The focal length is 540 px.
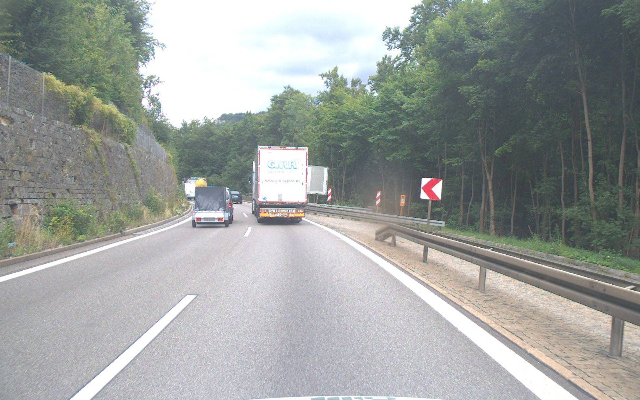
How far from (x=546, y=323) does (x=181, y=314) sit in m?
4.67

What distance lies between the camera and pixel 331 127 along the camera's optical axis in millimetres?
55836

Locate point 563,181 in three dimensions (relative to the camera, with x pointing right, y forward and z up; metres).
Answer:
(13.97, 31.60, 0.88)

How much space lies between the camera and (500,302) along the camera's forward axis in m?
8.10

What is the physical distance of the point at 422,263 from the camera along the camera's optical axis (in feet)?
41.9

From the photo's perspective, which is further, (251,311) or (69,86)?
(69,86)

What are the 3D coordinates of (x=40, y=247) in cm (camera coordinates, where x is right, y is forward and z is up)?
(-696, 1318, -119)

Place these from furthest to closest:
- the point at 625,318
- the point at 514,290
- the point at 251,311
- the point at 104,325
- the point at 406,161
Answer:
the point at 406,161
the point at 514,290
the point at 251,311
the point at 104,325
the point at 625,318

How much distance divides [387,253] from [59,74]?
1526 cm

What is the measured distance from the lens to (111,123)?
2688 centimetres

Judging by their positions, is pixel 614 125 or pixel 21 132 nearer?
pixel 21 132

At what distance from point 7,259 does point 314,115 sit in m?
44.4

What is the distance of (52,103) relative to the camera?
1996 centimetres

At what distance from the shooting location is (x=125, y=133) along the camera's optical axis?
2824cm

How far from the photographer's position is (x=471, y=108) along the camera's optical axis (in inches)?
1265

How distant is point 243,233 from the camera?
844 inches

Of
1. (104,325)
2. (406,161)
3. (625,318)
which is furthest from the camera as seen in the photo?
(406,161)

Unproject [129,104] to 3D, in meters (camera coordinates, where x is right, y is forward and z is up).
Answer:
(-13.60, 37.48, 6.09)

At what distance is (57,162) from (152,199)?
450 inches

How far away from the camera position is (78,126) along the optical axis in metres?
22.2

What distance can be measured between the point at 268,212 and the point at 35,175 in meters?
12.7

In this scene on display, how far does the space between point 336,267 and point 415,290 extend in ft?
10.0

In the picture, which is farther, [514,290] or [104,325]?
[514,290]
